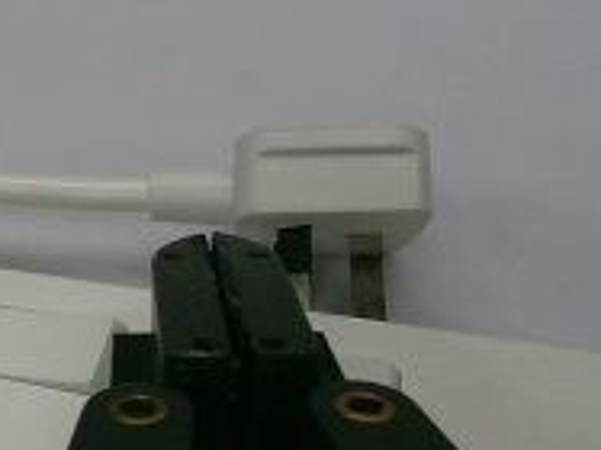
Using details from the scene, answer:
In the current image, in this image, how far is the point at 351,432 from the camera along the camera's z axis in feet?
0.225

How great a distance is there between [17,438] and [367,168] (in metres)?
0.075

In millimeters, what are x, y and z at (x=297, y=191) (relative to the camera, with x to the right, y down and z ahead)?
(-1, -6, 128)

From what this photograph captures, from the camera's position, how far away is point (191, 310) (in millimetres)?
84

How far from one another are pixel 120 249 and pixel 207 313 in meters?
0.081

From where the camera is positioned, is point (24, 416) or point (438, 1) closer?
point (24, 416)

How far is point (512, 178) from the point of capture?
0.175m

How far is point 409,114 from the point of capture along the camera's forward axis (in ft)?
0.626

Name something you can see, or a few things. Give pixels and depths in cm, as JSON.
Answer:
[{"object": "plug", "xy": [329, 184], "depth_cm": 12.8}]

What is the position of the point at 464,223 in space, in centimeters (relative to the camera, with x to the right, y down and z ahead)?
(3.5, 0.0, 16.6)

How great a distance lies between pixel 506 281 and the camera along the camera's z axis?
155 millimetres

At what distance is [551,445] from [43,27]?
0.194m

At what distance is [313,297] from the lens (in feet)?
0.461

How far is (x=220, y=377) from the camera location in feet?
0.246

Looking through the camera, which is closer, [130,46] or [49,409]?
[49,409]

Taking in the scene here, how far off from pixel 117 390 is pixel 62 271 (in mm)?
91

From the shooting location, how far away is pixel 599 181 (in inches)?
6.89
